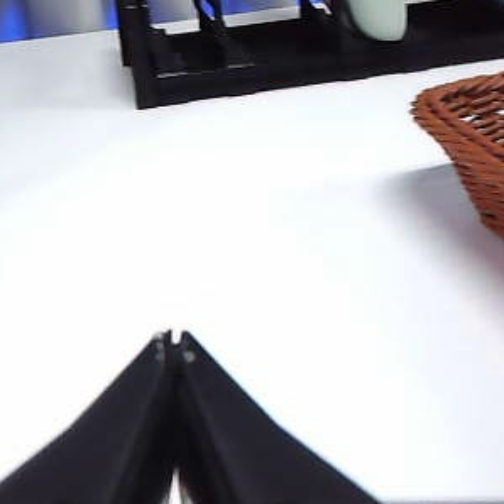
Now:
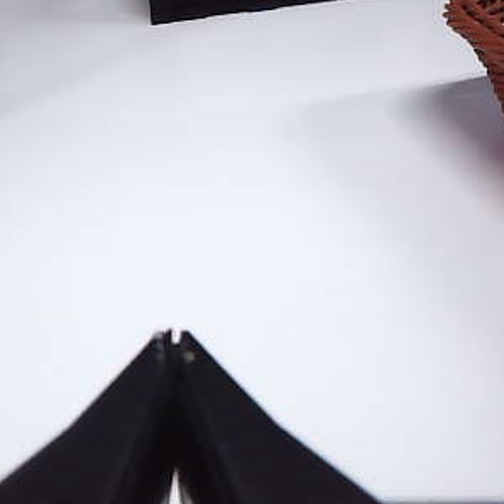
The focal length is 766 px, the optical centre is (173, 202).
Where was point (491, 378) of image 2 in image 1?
[463, 470]
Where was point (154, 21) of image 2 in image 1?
[140, 106]
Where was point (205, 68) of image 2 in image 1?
[188, 153]
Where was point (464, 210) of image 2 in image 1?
[435, 299]
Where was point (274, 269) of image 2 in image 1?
[256, 361]
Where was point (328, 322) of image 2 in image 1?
[308, 414]
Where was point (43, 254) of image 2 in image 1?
[32, 347]
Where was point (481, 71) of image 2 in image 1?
[449, 161]
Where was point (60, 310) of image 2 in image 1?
[49, 405]
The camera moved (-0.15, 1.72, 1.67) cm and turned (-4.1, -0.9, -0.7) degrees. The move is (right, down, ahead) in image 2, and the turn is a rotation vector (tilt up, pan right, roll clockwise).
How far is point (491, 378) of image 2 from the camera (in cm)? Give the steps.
Match in image 1: (463, 470)
Lens distortion: small
Without the rotation = (463, 470) rotated by (4.1, 0.9, 0.7) degrees = (467, 415)
Parallax in y = 415 - 378 = 37 px
Pixels from centre = 415 - 202 = 213 px
Depth = (focal length × move down - pixels from centre × move ahead) / parallax = (766 × 1.72 - 213 × 1.67) / 37 = (1317.52 - 355.71) / 37 = 961.81 / 37 = 26.0 cm
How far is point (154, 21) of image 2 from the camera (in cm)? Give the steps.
Match in image 1: (140, 106)
Lens distortion: small
Without the rotation = (140, 106) rotated by (4.1, 0.9, 0.7) degrees = (153, 49)
Parallax in y = 49 - 21 = 28 px
Pixels from centre = 49 - 202 = -153 px
Depth = (focal length × move down - pixels from centre × move ahead) / parallax = (766 × 1.72 - (-153) × 1.67) / 28 = (1317.52 - (-255.51)) / 28 = 1573.03 / 28 = 56.2 cm
